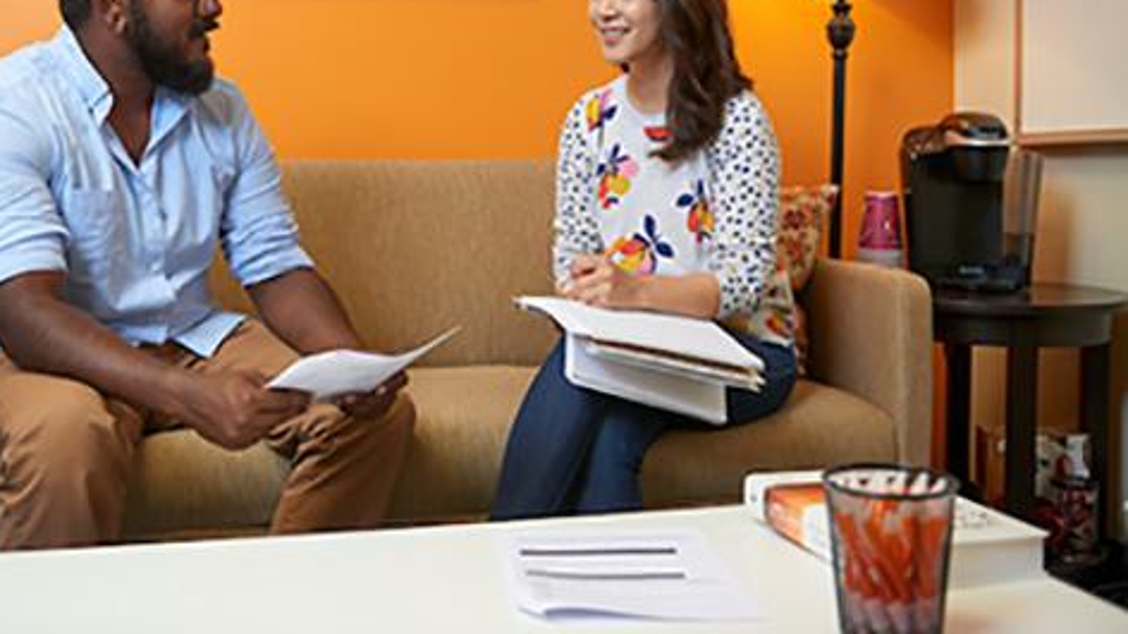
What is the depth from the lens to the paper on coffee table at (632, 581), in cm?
104.8
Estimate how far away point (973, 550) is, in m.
1.127
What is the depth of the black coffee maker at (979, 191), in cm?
243.0
